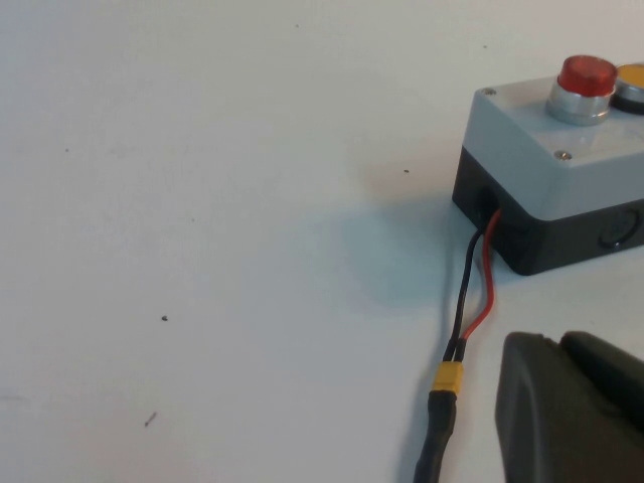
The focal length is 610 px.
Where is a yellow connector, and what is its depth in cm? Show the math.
Pixel: (447, 380)
Edges: (436, 374), (461, 379)
Size in the image = √((461 − 436)² + (379 − 374)²) = 25 px
Actual size ≈ 1.0 cm
Depth = focal length × actual size / size in the image = 610 × 1.0 / 25 = 24.4 cm
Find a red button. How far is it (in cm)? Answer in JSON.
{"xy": [585, 78], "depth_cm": 26.7}
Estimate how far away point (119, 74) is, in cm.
46.6
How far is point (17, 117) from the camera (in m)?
0.424
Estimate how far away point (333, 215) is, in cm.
33.8
